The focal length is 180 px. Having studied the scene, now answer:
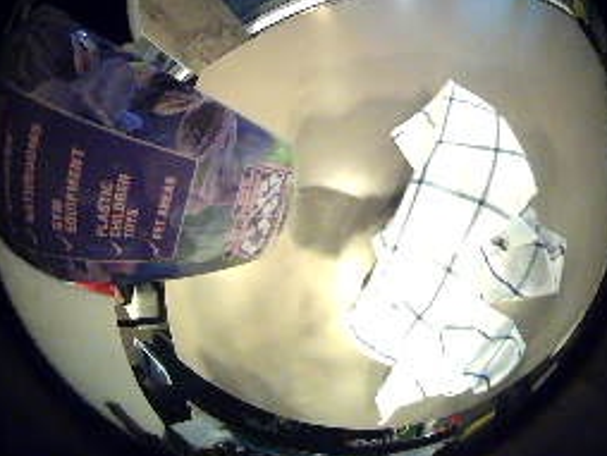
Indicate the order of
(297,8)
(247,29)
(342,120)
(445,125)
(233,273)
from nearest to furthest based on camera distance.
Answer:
1. (445,125)
2. (342,120)
3. (233,273)
4. (297,8)
5. (247,29)

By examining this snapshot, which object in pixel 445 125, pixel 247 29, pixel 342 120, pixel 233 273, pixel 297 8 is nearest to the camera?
pixel 445 125

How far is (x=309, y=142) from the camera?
0.838ft

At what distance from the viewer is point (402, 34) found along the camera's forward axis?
0.548 feet

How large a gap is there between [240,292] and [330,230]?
187mm

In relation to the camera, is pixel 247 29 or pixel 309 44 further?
pixel 247 29

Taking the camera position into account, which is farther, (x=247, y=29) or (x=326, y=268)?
(x=247, y=29)

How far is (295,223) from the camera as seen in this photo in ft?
0.870

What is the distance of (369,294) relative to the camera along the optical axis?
146 mm

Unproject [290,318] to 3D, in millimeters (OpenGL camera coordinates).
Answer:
(-18, -135, -266)

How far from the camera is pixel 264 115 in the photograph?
0.964ft

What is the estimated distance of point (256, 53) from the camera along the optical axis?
0.312 meters

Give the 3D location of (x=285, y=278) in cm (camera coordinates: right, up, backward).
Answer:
(-2.5, -7.3, -27.0)

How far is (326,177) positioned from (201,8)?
56.63 inches

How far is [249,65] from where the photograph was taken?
319 mm

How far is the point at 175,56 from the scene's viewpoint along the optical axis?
0.722m

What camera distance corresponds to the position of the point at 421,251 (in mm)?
134

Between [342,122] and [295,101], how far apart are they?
0.109 metres

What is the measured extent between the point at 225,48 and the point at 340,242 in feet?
4.958

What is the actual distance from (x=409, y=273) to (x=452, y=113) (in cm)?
16.0

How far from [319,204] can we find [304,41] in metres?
0.374

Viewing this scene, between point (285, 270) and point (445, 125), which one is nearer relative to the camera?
point (445, 125)

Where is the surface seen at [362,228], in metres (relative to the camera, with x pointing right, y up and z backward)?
(0.073, -0.003, -0.226)
